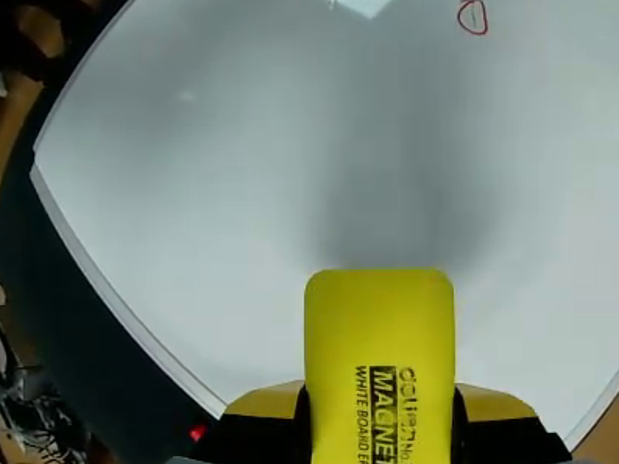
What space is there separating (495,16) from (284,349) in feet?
0.923

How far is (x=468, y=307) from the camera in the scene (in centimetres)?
17.7

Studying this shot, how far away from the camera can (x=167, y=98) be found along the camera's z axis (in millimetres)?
228

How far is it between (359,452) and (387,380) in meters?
0.025

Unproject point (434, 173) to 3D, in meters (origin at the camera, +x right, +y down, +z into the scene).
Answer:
(0.073, -0.036, 0.184)

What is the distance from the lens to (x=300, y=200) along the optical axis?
201 millimetres

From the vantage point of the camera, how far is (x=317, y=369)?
0.095 meters

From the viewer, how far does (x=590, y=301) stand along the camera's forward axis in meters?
0.157

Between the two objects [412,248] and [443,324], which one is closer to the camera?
[443,324]

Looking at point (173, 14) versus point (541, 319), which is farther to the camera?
point (173, 14)

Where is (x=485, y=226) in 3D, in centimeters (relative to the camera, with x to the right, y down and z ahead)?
(10.4, -0.4, 17.6)

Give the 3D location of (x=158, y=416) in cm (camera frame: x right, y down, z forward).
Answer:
(-13.5, 14.7, 22.3)

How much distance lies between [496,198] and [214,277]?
187 mm

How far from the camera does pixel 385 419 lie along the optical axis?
85 mm

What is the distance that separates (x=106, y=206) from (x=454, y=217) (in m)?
0.263

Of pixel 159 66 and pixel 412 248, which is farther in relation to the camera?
pixel 159 66

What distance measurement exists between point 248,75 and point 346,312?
0.187 m

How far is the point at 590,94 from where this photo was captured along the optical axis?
160 mm

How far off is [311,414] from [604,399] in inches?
9.29

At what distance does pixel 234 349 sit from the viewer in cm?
20.7

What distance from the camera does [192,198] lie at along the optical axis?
218mm
